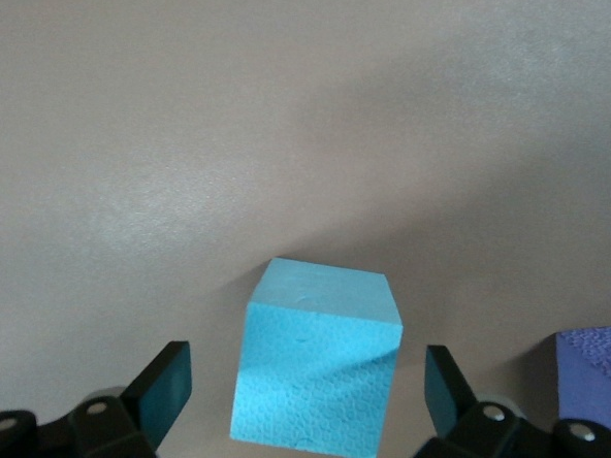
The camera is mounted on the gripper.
### If the robot visits the light blue block at pixel (322, 336) first and then the purple block at pixel (609, 365), which way does it travel between them, right or left?
right

### To set a cup at the far left of the pair in the image, next to which object should it go, the purple block at pixel (609, 365) or the light blue block at pixel (322, 336)?
the light blue block

